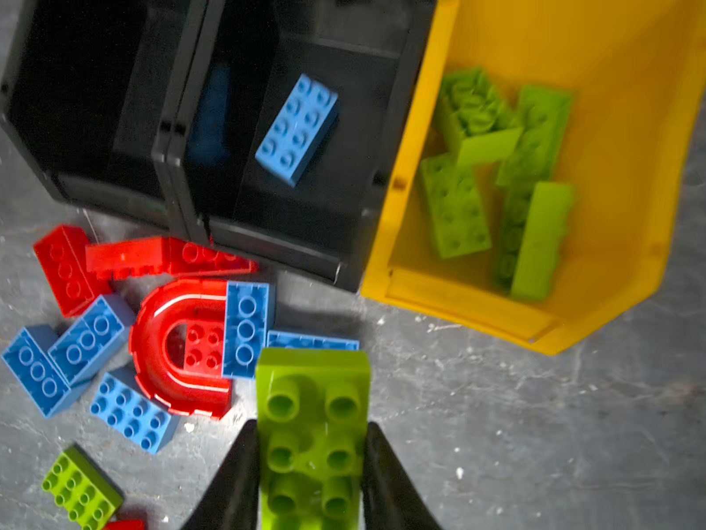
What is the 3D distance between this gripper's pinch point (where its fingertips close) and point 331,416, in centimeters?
2.1

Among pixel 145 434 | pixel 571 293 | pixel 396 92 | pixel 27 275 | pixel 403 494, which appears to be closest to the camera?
pixel 403 494

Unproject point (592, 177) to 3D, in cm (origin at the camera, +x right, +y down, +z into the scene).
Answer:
(13.4, -4.7, 18.9)

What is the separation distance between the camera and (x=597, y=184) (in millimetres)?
185

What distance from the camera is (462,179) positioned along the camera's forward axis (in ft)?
0.66

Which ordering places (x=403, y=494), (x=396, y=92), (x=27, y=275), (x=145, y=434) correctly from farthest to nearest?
(x=27, y=275) > (x=145, y=434) > (x=396, y=92) > (x=403, y=494)

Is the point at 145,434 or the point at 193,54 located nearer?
the point at 193,54

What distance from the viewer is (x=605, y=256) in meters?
0.17

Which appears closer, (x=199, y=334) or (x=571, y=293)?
(x=571, y=293)

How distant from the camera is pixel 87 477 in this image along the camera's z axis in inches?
8.31

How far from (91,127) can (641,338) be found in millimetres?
418

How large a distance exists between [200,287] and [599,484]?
0.30 meters

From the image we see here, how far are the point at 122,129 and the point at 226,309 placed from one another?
0.17m

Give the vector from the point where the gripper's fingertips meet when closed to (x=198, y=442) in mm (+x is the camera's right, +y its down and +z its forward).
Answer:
(-109, 82, 128)

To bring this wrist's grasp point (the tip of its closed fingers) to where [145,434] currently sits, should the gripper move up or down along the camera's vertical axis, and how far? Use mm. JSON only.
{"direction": "down", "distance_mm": 69}

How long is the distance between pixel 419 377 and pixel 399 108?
0.17 m

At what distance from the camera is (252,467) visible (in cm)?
7.3

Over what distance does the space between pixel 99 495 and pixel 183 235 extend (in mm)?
212

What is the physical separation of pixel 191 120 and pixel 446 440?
25.3 cm

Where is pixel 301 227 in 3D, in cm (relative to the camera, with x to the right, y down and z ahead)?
(-4.1, -2.7, 22.4)

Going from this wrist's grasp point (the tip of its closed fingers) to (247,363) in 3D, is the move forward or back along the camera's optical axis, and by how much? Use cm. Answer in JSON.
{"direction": "forward", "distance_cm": 10.9}

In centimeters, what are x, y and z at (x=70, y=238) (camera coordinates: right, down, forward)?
(-22.4, -2.0, 20.6)

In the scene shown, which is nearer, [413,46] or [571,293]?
[413,46]

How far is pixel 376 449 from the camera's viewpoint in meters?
0.08

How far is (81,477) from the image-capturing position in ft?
0.69

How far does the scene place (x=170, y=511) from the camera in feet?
0.72

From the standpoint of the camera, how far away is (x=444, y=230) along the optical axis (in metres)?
0.20
